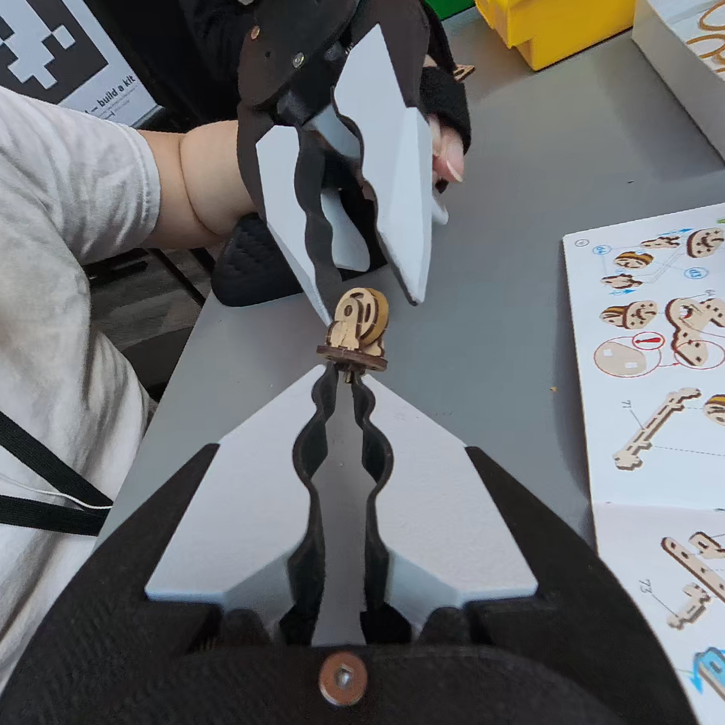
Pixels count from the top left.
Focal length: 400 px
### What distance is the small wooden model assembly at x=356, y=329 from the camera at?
140 mm

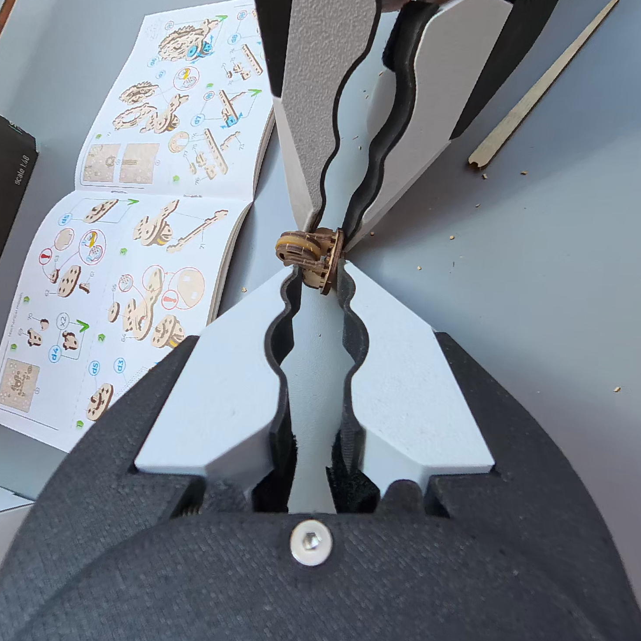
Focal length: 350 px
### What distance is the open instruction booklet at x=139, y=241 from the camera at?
196 mm

